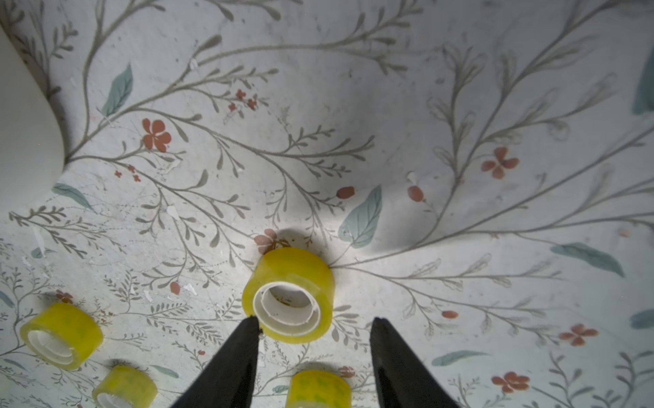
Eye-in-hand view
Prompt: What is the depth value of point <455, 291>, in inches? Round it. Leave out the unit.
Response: 5

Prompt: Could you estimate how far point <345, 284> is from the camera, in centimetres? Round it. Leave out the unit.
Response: 13

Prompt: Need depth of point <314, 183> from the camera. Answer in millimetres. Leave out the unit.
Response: 110

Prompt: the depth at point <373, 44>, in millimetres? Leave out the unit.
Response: 85

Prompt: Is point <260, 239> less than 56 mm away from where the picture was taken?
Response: No.

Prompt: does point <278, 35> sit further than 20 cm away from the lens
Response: No.

